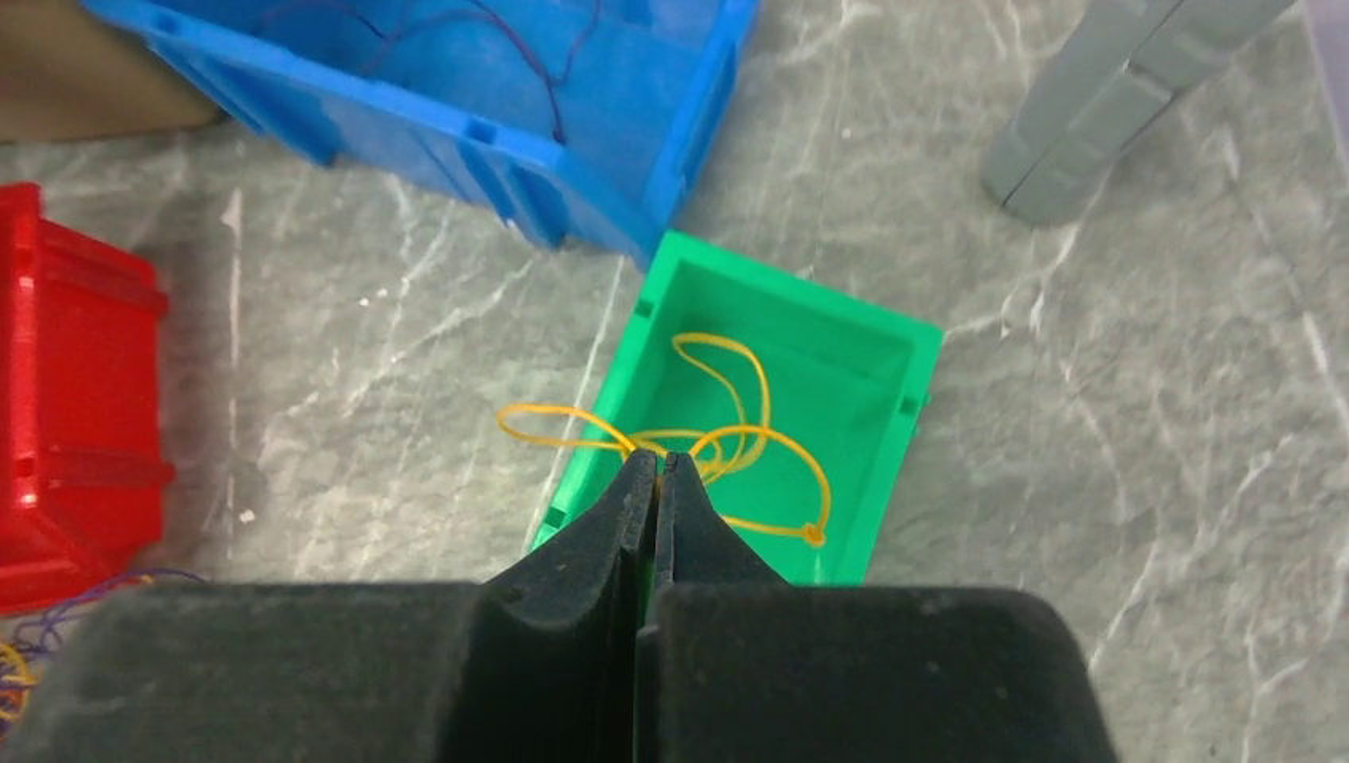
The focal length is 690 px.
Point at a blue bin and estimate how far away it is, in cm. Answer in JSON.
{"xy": [404, 62], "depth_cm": 38.1}
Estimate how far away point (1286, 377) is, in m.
0.349
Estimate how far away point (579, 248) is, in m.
0.365
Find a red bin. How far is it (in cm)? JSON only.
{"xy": [86, 476], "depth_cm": 29.0}
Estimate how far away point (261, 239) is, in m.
0.368
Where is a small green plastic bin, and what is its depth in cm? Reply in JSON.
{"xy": [845, 353], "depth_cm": 31.5}
